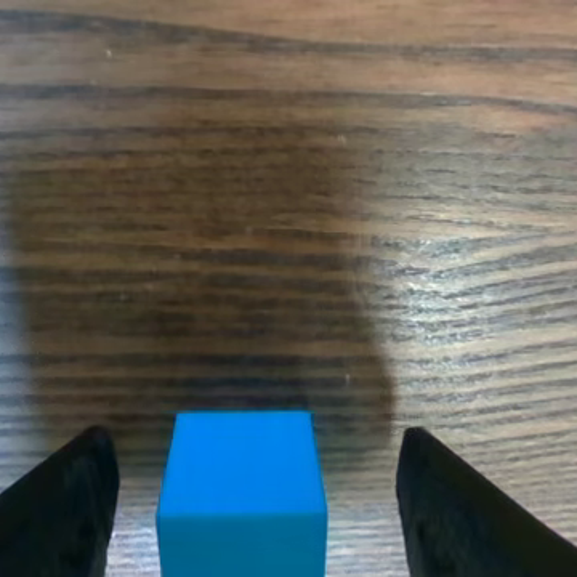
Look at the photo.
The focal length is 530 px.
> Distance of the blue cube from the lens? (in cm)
About 7.8cm from the camera.
